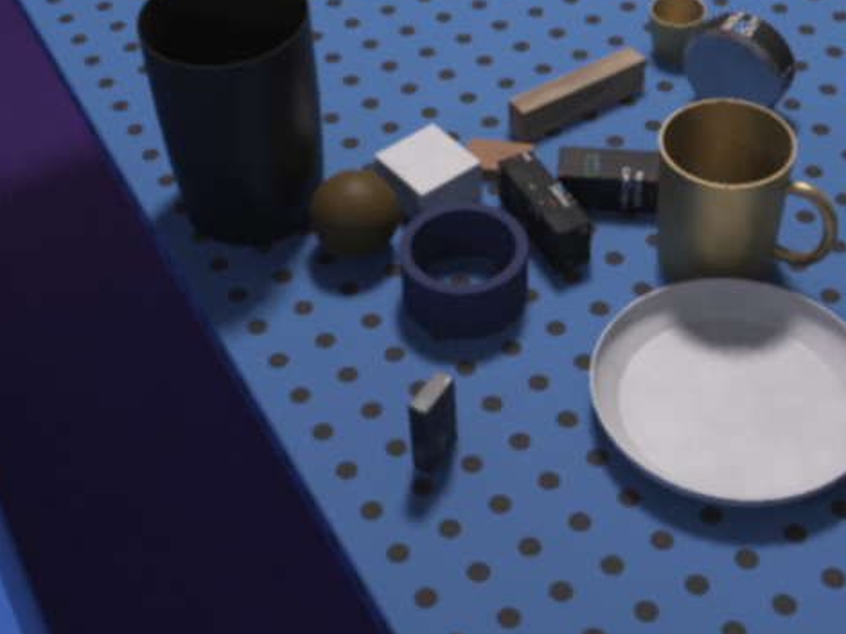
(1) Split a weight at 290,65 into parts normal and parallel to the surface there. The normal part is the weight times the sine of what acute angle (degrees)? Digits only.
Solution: 0
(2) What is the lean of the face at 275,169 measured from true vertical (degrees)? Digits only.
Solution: 2
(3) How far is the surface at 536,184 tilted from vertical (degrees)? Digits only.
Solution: 90
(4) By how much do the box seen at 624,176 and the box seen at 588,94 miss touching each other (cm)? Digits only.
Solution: 5.1
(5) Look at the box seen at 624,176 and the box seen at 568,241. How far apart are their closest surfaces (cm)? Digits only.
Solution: 0.6
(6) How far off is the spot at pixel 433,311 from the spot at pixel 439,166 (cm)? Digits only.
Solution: 14.0
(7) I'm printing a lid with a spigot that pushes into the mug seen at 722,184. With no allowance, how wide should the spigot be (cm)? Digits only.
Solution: 8.9
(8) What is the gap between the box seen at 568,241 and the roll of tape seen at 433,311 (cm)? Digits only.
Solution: 2.1
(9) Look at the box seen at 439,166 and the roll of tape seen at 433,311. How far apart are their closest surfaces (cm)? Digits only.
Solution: 2.8
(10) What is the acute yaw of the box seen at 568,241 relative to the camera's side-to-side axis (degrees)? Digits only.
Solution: 64
